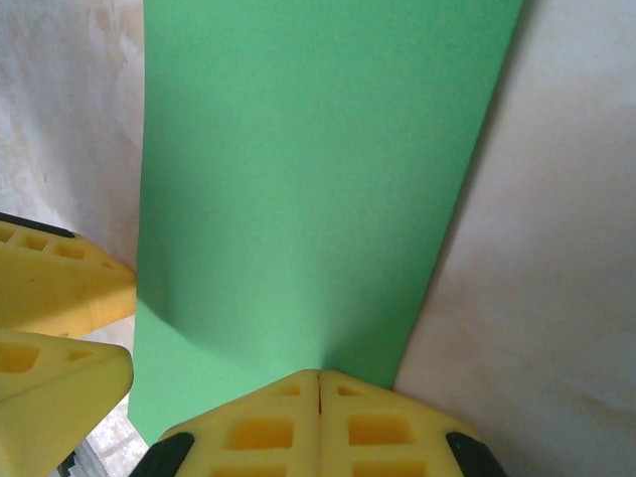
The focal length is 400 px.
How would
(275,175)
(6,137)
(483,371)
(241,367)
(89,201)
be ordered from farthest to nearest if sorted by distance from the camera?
(6,137) > (89,201) > (241,367) > (275,175) > (483,371)

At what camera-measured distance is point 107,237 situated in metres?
0.163

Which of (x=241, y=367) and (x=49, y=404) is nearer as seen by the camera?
(x=49, y=404)

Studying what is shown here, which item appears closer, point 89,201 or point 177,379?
point 177,379

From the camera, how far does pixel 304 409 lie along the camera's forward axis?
7.1 cm

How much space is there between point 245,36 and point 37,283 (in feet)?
0.374

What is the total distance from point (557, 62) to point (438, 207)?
0.083 ft

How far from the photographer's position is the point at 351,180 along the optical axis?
0.245 ft

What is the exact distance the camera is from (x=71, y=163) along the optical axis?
171 mm

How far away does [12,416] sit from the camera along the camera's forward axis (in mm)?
87

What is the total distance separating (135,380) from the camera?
0.580 ft

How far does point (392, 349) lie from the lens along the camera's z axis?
78mm

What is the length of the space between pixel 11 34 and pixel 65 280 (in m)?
0.131

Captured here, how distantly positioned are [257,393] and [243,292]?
0.112ft

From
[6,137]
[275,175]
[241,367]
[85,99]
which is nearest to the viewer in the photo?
[275,175]

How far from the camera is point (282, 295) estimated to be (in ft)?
0.315

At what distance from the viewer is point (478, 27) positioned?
55 mm

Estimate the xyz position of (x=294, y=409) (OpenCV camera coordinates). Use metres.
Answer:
(-0.004, 0.031, 0.072)

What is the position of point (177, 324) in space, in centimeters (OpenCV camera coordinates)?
(-4.8, 3.0, 13.5)

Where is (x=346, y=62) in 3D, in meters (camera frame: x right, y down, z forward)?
(0.005, -0.031, 0.070)

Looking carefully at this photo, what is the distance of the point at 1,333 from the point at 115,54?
0.288 feet

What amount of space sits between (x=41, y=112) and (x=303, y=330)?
0.567 feet

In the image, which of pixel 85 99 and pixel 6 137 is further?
pixel 6 137
